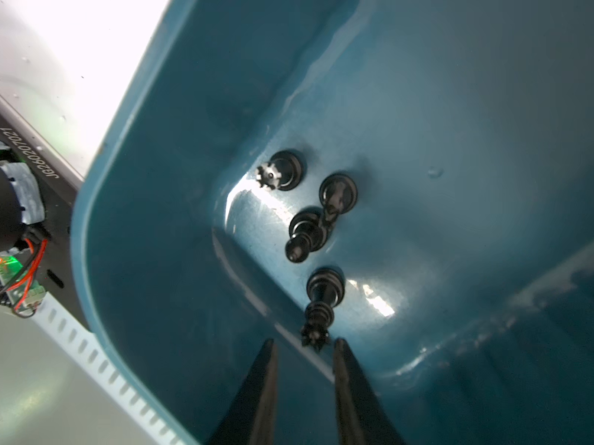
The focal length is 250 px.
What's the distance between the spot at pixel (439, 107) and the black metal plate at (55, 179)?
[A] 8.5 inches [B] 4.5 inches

[A] 8.5 inches

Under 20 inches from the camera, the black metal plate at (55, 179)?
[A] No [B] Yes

[B] Yes

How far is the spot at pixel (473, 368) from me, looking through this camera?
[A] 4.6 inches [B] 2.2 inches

[A] 4.6 inches

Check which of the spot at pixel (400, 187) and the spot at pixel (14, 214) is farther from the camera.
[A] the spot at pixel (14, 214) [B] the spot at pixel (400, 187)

[A] the spot at pixel (14, 214)

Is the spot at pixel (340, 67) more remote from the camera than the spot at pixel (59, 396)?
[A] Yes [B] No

[B] No

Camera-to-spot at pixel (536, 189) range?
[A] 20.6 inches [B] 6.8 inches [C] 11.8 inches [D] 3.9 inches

[D] 3.9 inches

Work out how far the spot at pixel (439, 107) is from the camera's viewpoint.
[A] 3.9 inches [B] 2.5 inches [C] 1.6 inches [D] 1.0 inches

[A] 3.9 inches

